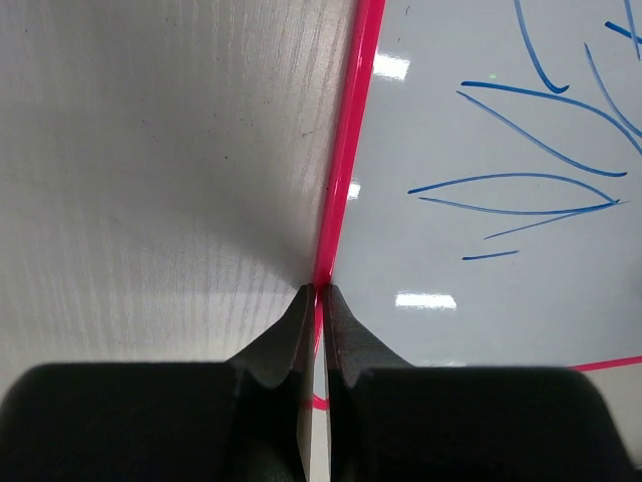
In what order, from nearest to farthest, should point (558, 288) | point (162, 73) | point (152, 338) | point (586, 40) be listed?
point (162, 73), point (586, 40), point (152, 338), point (558, 288)

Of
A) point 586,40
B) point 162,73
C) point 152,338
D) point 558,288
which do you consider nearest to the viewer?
point 162,73

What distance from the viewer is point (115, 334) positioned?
138 mm

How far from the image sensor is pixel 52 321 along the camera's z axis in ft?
0.42

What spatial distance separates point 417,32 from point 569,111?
62 millimetres

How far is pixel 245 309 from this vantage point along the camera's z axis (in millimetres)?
145

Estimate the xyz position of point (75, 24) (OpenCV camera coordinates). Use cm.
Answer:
(-5.4, -4.9, 8.5)

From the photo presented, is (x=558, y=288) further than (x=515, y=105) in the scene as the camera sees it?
Yes

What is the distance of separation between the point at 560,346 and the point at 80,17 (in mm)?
248

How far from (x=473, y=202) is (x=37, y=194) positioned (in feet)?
0.44

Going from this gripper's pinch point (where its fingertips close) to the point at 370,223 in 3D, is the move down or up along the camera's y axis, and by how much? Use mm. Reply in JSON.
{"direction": "up", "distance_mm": 25}

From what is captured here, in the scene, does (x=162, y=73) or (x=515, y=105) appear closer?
(x=162, y=73)

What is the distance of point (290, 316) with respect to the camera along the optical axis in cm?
10.9

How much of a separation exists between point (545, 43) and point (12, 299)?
177mm

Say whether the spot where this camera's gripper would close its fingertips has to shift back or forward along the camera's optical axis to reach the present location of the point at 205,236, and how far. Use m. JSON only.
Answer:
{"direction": "back", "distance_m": 0.026}

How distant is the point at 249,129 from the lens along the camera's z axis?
4.17 inches

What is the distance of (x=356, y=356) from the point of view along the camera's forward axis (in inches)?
3.21

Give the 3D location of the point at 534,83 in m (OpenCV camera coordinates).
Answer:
(0.064, -0.050, 0.119)

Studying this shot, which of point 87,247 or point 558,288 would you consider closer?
point 87,247

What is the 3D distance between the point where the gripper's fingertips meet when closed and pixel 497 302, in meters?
0.09

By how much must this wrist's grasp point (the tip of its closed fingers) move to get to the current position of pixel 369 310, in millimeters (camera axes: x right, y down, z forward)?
(21, 9, 11)

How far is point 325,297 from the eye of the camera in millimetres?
140

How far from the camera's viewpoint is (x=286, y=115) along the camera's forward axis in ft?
0.35

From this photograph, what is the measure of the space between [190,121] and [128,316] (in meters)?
0.07

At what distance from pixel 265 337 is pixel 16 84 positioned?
0.08 m

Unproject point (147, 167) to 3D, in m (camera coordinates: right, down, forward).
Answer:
(-0.048, -0.022, 0.107)

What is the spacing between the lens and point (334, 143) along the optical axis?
0.375 ft
